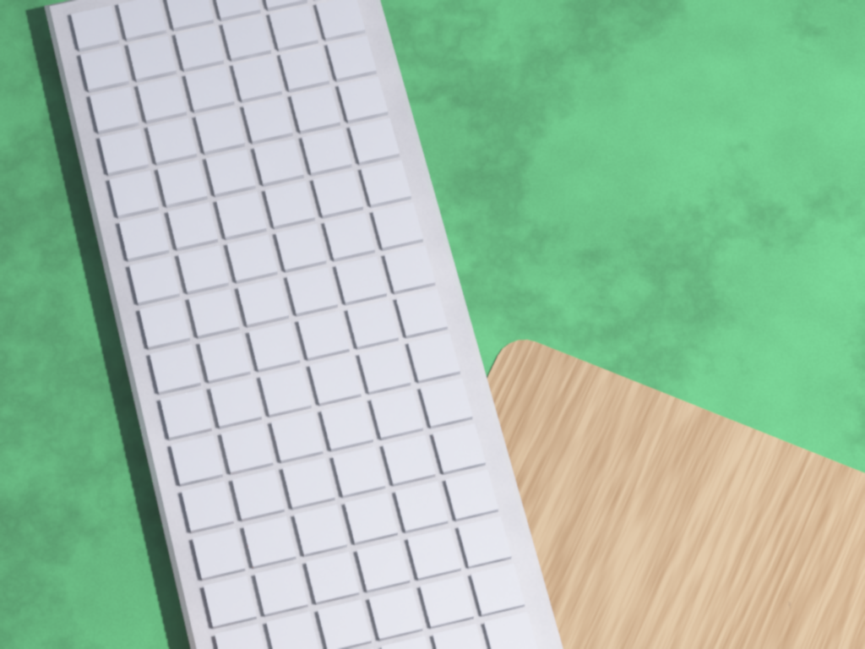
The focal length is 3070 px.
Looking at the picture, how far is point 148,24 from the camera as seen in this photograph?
3.975 ft

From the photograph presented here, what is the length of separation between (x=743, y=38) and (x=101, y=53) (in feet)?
0.84

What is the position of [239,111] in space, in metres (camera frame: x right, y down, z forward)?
(-0.075, -0.083, 1.198)

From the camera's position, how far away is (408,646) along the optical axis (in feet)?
3.61

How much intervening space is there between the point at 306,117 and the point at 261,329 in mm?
92

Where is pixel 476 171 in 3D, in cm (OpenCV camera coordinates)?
(1.7, -6.0, 120.5)

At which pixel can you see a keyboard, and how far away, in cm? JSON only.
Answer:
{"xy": [296, 329], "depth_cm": 115.8}

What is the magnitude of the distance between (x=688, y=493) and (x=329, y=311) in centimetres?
15.2

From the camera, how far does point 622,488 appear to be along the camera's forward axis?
1.15m

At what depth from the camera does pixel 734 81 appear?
1.22 m

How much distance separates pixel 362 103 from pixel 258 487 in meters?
0.17

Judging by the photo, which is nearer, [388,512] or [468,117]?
[388,512]

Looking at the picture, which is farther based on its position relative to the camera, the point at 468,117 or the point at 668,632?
the point at 468,117

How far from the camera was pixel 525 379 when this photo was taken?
3.821 feet

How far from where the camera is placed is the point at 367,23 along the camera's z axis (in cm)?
121.5

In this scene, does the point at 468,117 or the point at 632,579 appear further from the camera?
the point at 468,117

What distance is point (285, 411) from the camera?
1142 mm

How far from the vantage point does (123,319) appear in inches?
45.68
